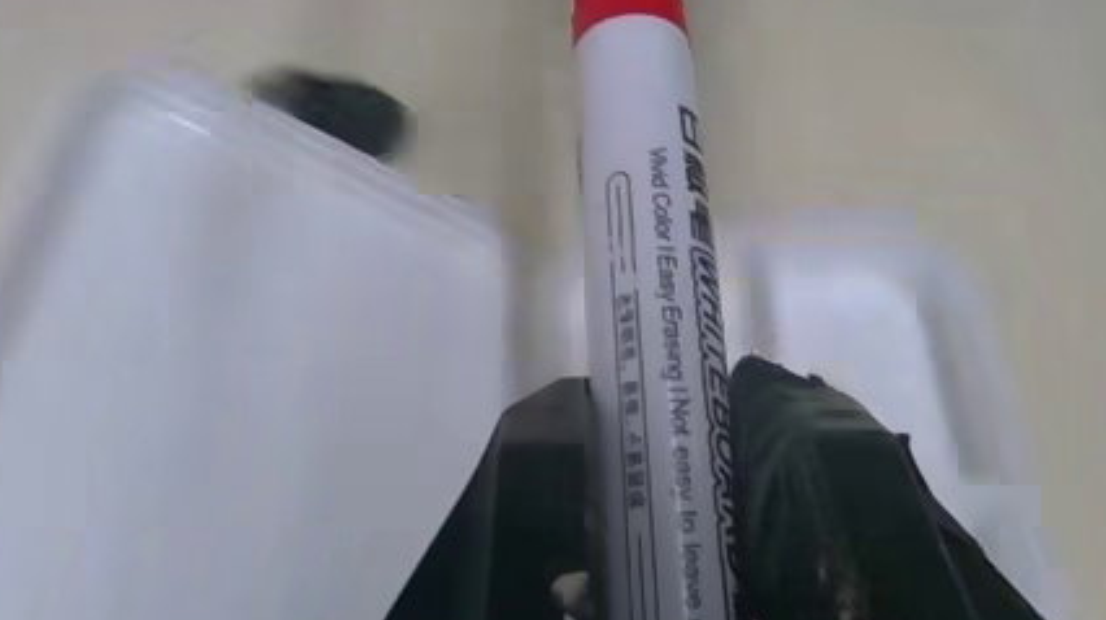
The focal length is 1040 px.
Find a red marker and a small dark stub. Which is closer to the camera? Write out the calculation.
Red marker: pixel (650, 369), depth ~ 8.9 cm
Small dark stub: pixel (328, 102), depth ~ 25.3 cm
Depths: 8.9 < 25.3
Closer: red marker
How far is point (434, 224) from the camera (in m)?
0.206
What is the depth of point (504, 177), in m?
0.246
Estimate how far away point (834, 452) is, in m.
0.074
